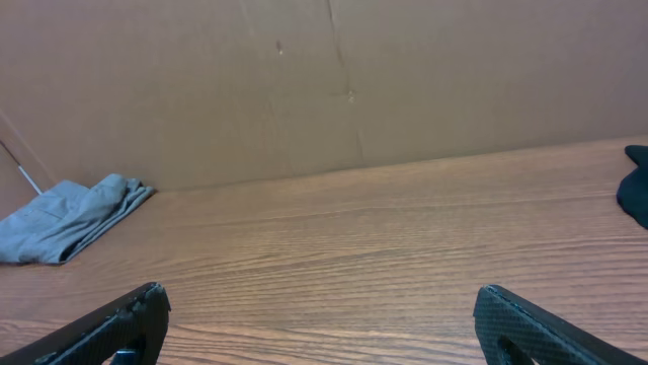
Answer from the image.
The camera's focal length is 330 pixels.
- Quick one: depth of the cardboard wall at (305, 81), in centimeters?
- 59.1 cm
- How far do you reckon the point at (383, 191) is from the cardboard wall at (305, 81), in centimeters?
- 24.0 cm
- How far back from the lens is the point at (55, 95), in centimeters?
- 71.6 cm
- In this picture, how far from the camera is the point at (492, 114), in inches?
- 21.8 in
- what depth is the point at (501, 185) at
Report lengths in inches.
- 18.7 in
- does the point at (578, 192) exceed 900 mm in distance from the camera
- no
